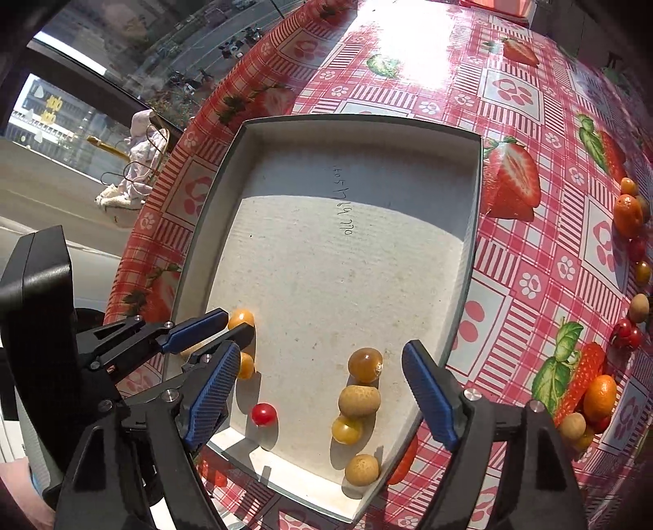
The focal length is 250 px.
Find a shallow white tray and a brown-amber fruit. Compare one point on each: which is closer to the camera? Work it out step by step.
Shallow white tray: pixel (469, 253), depth: about 12.4 cm
Brown-amber fruit: pixel (365, 363), depth: about 14.7 cm
Comparison: 12.4 < 14.7
Closer to the camera: shallow white tray
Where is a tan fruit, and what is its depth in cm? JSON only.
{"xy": [359, 401], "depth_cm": 14.0}
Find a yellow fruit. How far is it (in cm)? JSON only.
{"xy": [347, 429], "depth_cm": 14.5}
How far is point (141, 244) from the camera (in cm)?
20.9
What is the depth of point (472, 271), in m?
0.149
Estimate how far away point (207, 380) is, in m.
0.082
